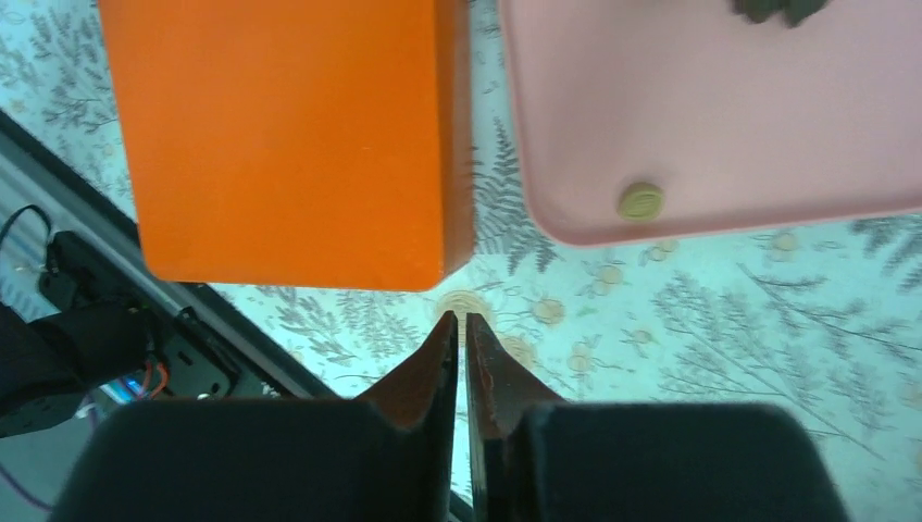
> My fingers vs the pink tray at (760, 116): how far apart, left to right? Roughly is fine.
Something like 0.16 m to the right.
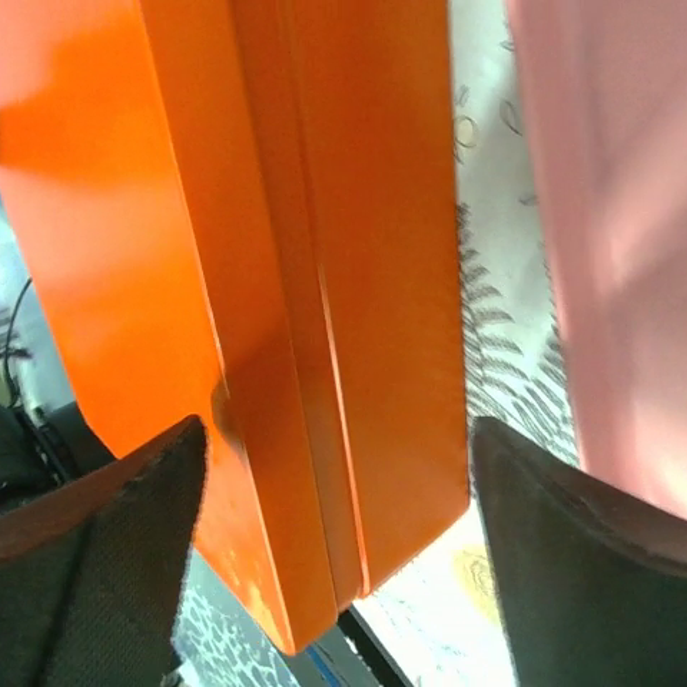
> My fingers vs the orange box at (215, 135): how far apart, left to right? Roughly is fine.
Something like 0.02 m to the left.
